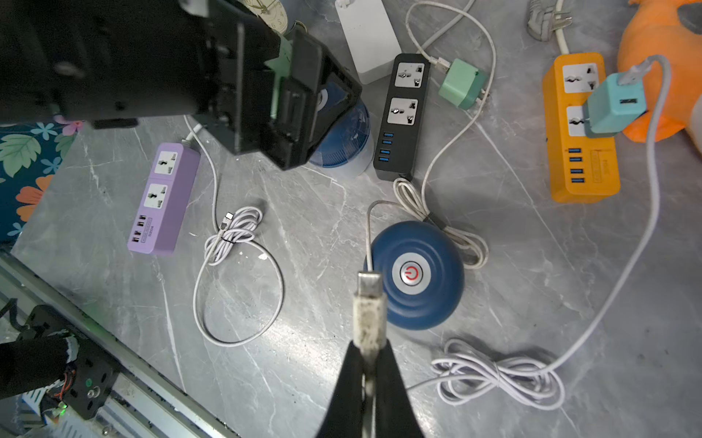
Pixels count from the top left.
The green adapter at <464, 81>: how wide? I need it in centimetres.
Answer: 5 centimeters.
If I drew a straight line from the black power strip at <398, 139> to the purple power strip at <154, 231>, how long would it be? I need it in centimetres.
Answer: 37 centimeters.
